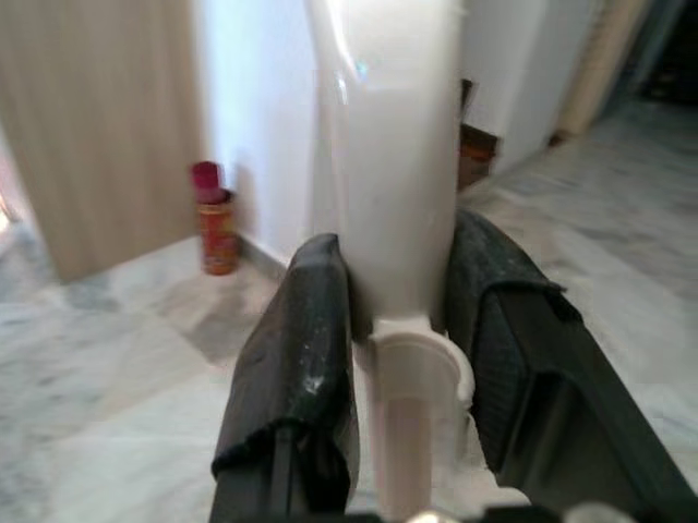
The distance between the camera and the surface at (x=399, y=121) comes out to 6.6 cm.
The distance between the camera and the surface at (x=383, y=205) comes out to 6.9 cm.
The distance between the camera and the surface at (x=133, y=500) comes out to 79.2 cm.
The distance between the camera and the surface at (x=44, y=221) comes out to 102.0 cm.
